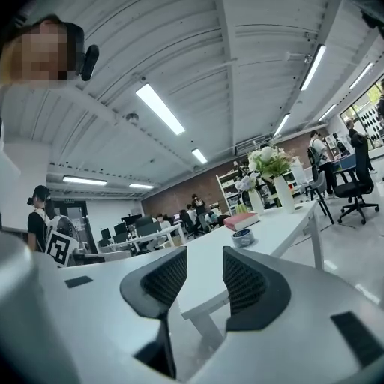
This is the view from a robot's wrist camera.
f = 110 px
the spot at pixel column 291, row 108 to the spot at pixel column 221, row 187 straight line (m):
3.62
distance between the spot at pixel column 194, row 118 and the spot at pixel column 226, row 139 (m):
1.74
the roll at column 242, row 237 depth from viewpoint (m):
0.39
